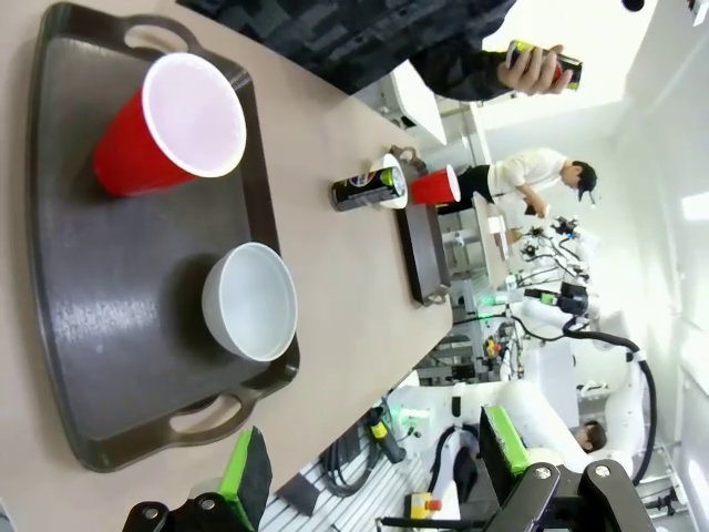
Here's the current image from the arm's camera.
Query: Can you tell how far the spot at [325, 21] is from the camera? (in centimetres) Digits only.
Result: 59.1
Query: What's the distance from my viewpoint to the spot at [505, 355]? (in centimetres) Digits only.
Result: 289.8
Query: What's the z-distance of the spot at [646, 245] from the camera? (in centimetres) Digits only.
Result: 386.0
Query: Guess how far the spot at [146, 28] is from the lens. (in centimetres) Digits only.
Result: 34.4
Query: Pick the nearer of the spot at [203, 145] and the spot at [330, 272].
Result: spot at [203, 145]
Query: Depth to the spot at [362, 131], please. (in centimetres) Digits only.
Result: 86.9
Query: dist the spot at [505, 355] to the spot at [203, 145]? (in centimetres) Digits only.
Result: 301.3
